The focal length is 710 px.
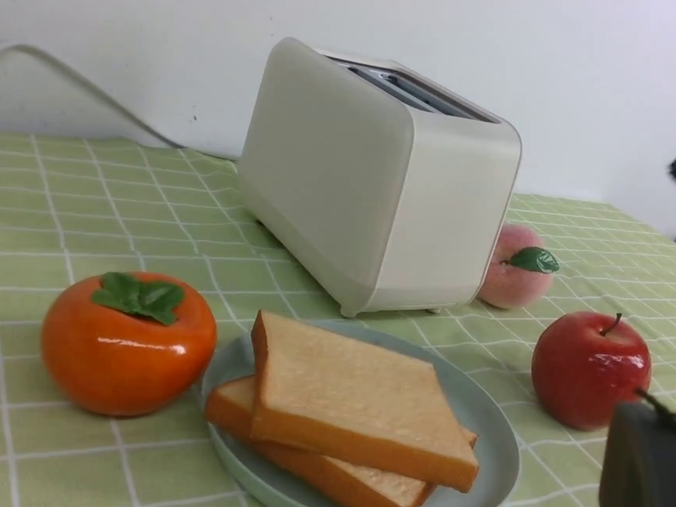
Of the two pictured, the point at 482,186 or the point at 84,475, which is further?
the point at 482,186

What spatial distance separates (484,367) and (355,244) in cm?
13.5

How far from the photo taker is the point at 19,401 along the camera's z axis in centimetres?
35.7

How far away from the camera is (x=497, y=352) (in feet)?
1.798

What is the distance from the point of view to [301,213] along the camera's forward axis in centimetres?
55.4

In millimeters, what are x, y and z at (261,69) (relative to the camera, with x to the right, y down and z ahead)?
(-83, -201, 789)

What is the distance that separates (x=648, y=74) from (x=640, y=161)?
0.481 feet

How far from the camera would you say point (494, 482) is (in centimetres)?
38.6

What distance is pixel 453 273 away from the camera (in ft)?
1.735

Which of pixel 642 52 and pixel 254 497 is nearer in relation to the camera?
pixel 254 497

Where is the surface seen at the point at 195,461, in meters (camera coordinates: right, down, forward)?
(-0.069, 0.101, 0.348)

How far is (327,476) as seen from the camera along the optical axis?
32.3 centimetres

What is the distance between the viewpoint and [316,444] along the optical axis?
32.0 cm

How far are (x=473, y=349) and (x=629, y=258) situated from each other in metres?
0.447

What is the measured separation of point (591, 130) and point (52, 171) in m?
0.742

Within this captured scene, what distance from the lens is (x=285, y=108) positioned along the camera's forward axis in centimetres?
57.4

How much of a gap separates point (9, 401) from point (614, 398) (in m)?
0.348

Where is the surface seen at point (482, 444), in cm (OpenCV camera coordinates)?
(8.7, 11.5, 41.9)

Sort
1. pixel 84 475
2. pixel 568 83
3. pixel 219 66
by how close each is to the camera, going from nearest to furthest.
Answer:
pixel 84 475 → pixel 219 66 → pixel 568 83

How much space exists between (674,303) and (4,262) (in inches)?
26.53

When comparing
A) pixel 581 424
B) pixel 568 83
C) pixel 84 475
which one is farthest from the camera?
pixel 568 83

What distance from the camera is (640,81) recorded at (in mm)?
1016
